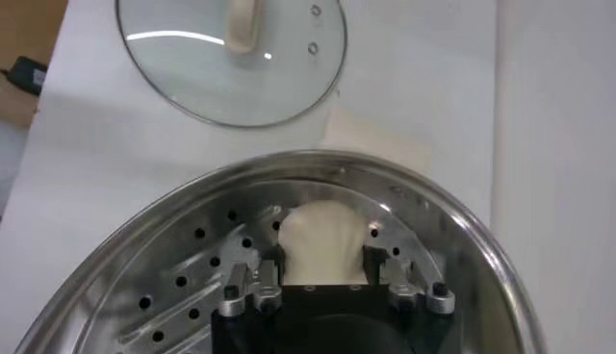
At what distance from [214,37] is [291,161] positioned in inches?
9.70

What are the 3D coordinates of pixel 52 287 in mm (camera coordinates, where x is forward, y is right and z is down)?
(316, -259, 106)

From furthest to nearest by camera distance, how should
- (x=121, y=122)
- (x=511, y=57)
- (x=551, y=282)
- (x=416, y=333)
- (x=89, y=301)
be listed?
(x=511, y=57) → (x=551, y=282) → (x=121, y=122) → (x=89, y=301) → (x=416, y=333)

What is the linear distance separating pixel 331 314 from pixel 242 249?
0.118m

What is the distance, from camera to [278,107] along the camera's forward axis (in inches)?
15.88

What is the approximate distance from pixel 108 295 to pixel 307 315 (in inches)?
6.22

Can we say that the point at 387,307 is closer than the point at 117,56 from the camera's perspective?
Yes

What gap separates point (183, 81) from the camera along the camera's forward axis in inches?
14.89

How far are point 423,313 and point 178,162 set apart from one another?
0.308 meters

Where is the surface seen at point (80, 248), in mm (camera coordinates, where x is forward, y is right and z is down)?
(326, -238, 70)

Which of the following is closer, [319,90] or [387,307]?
[387,307]

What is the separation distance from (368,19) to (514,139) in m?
0.273

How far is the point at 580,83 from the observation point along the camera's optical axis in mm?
463

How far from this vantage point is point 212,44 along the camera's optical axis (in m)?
0.395

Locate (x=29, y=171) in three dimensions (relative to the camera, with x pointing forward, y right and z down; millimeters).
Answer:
(326, -291, -9)

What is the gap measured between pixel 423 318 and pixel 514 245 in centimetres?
34.8

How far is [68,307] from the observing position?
19.9 cm

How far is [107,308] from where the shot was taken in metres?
0.218

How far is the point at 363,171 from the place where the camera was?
250 mm

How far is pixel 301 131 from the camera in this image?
40.7 centimetres

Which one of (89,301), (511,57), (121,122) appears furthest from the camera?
(511,57)

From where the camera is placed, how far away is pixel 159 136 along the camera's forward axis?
14.31 inches
